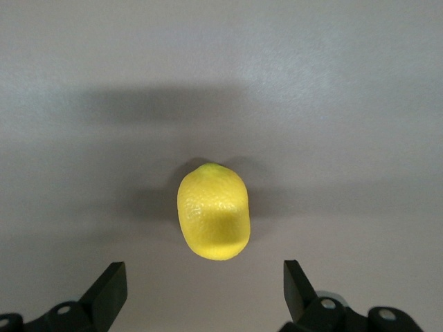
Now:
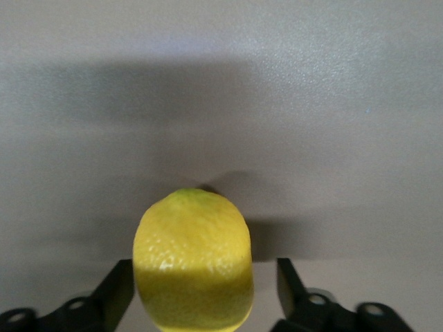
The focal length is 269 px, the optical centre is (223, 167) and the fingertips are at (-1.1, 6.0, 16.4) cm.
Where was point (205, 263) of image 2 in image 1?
[222, 201]
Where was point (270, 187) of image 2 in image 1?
[261, 167]
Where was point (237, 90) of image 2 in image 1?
[239, 105]
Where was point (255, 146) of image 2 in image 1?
[251, 140]
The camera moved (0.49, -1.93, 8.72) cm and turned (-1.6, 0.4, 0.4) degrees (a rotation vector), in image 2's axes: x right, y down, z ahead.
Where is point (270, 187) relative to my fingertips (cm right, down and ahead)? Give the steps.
In image 1: (261, 167)
Lens distortion: small
With the camera's turn undone = (261, 167) rotated by (1.6, -0.4, -0.4) degrees = (259, 159)
Disparity in y = 159 − 187 = -28 px
Pixels from centre = 159 − 167 = -8 px
Depth = (focal length × move down − pixels from centre × move ahead) / disparity = (269 × (-1.93) − (-8) × 8.72) / (-28) = (-519.17 − (-69.76)) / (-28) = -449.41 / (-28) = 16.1 cm
Right of the camera = (x − centre x) × depth / focal length = (270 − 223) × 16.1 / 269 = 2.8 cm
Down from the camera = (y − centre y) × depth / focal length = (187 − 167) × 16.1 / 269 = 1.2 cm
From the fingertips = (right, down, depth) − fingertips = (2.8, 1.2, 16.1) − (-1.1, 6.0, 16.4) = (3.9, -4.8, -0.3) cm
Between the fingers? no
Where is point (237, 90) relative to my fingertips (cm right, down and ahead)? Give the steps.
In image 1: (239, 105)
Lens distortion: small
With the camera's turn undone = (239, 105) rotated by (1.6, -0.4, -0.4) degrees = (237, 97)
Disparity in y = 97 − 90 = 7 px, too small to triangulate
Estimated depth ≈ 14.4 cm
Right of the camera = (x − centre x) × depth / focal length = (237 − 223) × 14.4 / 269 = 0.7 cm
Down from the camera = (y − centre y) × depth / focal length = (90 − 167) × 14.4 / 269 = -4.1 cm
From the fingertips = (right, down, depth) − fingertips = (0.7, -4.1, 14.4) − (-1.1, 6.0, 16.4) = (1.8, -10.1, -2.0) cm
Between the fingers? no
